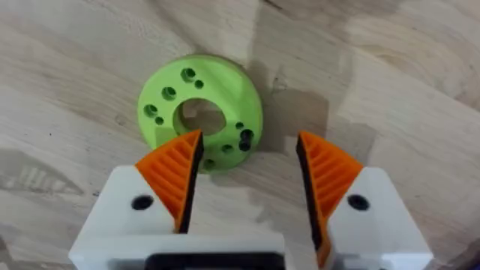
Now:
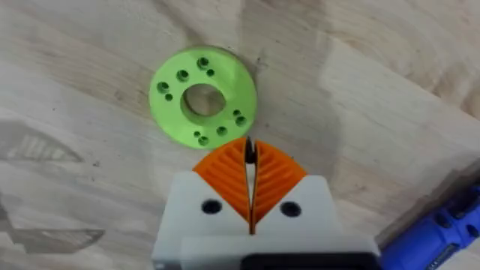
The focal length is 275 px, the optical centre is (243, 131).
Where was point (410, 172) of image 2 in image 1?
[461, 210]
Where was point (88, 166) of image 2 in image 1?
[88, 195]
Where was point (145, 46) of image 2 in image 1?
[148, 65]
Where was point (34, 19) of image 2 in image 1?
[29, 38]
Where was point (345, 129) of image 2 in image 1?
[379, 159]
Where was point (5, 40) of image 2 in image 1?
[1, 62]
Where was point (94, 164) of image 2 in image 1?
[93, 194]
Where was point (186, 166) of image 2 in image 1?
hidden
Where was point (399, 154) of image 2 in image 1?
[446, 189]
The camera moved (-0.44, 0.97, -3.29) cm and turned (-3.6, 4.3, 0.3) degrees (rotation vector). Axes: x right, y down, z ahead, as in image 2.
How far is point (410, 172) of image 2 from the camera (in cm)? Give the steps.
Match in image 1: (461, 210)
Lens distortion: small
Without the rotation = (461, 210) rotated by (3.6, -4.3, -0.3) degrees = (427, 187)
Parallax in x = 427 - 410 = 17 px
Pixels from centre = 427 - 243 = 184 px
Depth = (focal length · move right - pixels from centre · move ahead) / parallax = (275 · (-0.44) - 184 · (-3.29)) / 17 = (-121 - (-605.36)) / 17 = 484.36 / 17 = 28.5 cm
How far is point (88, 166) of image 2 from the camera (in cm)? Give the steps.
Match in image 1: (88, 195)
Lens distortion: small
Without the rotation = (88, 195) rotated by (3.6, -4.3, -0.3) degrees = (62, 180)
Parallax in x = 62 - 88 = -26 px
Pixels from centre = 62 - 243 = -181 px
Depth = (focal length · move right - pixels from centre · move ahead) / parallax = (275 · (-0.44) - (-181) · (-3.29)) / (-26) = (-121 - 595.49) / (-26) = -716.49 / (-26) = 27.6 cm
